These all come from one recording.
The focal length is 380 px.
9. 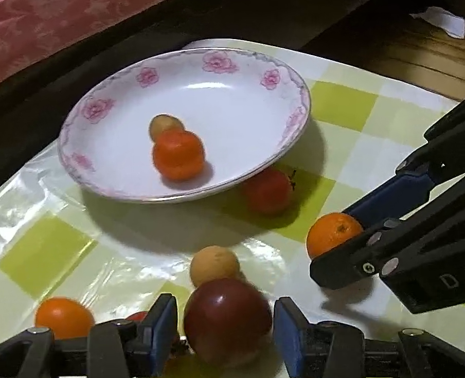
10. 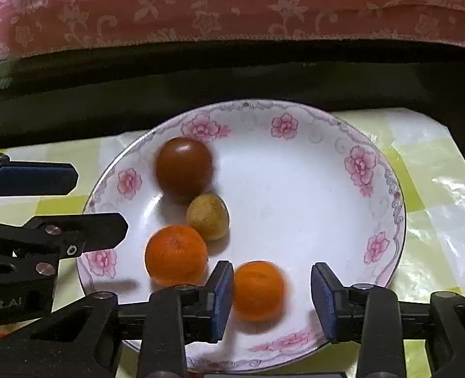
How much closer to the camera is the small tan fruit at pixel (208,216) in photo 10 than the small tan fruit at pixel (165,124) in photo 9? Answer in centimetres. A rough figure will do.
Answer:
5 cm
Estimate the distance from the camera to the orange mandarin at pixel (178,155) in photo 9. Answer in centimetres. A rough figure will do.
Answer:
24 cm
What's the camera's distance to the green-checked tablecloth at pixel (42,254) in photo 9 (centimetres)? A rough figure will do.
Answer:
23 cm
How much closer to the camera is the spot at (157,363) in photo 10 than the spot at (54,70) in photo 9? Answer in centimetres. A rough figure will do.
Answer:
23 cm
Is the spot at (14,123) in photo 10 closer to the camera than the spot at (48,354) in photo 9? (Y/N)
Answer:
N
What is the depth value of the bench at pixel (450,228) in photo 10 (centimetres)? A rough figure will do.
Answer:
20 cm
